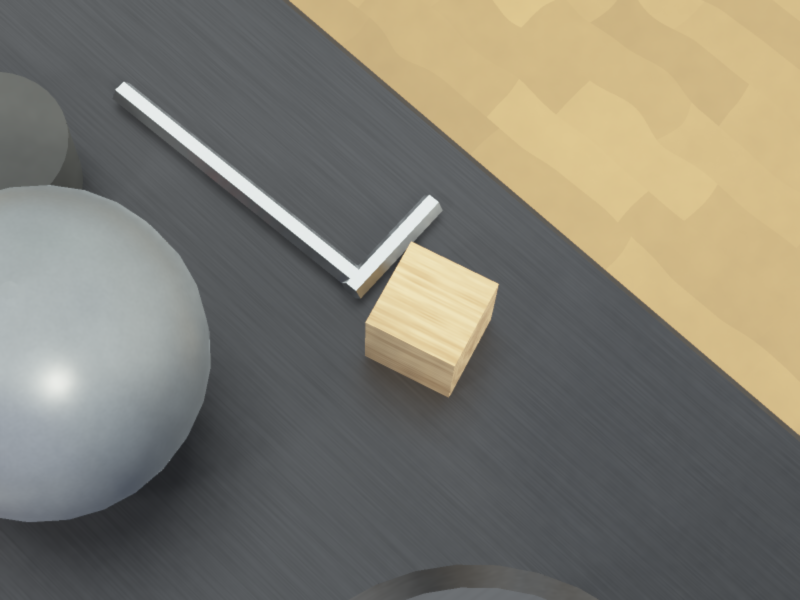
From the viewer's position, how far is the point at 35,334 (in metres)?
0.290

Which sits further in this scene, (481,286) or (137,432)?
(481,286)

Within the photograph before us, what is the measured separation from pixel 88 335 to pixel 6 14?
0.128 meters

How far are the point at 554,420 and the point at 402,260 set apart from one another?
49 millimetres

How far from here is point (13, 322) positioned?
0.290 m

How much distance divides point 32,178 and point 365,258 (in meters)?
0.075

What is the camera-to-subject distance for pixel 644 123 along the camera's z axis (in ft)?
4.593

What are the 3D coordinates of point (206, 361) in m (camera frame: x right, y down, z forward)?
(-0.038, 0.012, 0.319)

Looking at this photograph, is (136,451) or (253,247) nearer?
(136,451)

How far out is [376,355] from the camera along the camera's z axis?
356mm

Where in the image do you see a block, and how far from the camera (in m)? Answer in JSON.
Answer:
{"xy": [429, 319], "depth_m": 0.341}

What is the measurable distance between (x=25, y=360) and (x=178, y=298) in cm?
3.4

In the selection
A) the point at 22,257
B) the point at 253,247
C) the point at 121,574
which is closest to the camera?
the point at 22,257

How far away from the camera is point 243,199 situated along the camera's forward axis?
14.53 inches

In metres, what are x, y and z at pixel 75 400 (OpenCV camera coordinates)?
(-0.059, 0.018, 0.293)

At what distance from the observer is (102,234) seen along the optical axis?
304 mm

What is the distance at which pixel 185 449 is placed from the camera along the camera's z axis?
35.1 centimetres

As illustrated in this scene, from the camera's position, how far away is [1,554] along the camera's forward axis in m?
0.341
